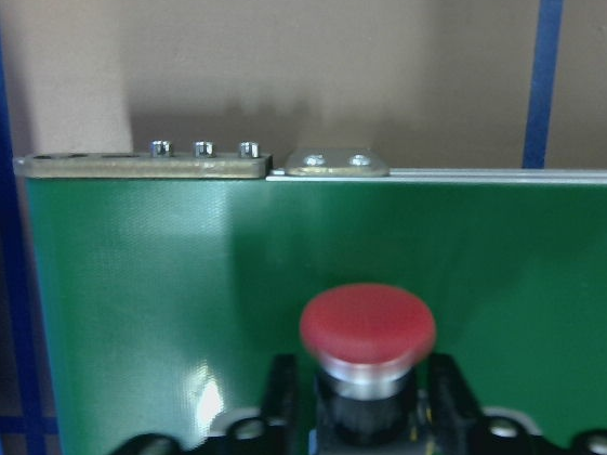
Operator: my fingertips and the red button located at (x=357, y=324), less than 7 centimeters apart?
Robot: Yes.
